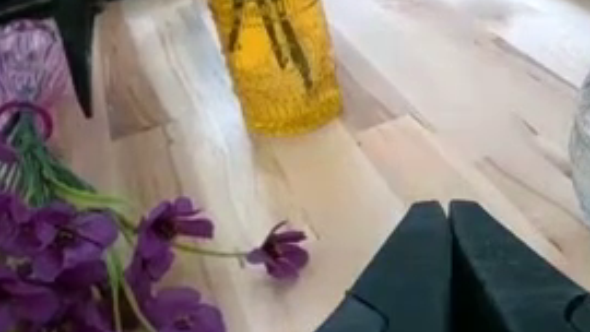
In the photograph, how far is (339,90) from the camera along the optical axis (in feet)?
1.421

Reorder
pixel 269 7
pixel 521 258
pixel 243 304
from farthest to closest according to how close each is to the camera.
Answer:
pixel 269 7 → pixel 243 304 → pixel 521 258

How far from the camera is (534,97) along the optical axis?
400 millimetres

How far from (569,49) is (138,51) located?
327mm

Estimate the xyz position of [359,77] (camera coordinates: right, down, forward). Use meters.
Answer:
(0.043, -0.058, 0.460)

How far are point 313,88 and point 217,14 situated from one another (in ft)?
0.229

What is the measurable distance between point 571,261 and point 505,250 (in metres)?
0.231

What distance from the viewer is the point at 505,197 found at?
1.102 feet

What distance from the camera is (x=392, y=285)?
2.99 inches

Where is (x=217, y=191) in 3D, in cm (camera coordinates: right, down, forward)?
(-4.0, 1.3, 39.0)

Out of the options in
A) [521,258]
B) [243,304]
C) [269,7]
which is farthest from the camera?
[269,7]

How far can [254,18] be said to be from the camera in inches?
15.61

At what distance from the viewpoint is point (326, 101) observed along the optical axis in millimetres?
423

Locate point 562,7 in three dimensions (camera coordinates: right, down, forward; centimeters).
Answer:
(19.3, -11.4, 48.3)

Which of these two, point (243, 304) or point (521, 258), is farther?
point (243, 304)

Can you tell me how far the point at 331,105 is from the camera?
42.6 cm

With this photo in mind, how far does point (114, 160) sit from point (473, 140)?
213mm

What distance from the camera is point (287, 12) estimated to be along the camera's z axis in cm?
39.5

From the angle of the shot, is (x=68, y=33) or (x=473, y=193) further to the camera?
(x=68, y=33)

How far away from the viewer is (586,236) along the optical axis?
0.303 meters

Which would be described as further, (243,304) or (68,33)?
(68,33)

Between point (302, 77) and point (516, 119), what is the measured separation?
0.126 m

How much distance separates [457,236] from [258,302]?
23.6 centimetres
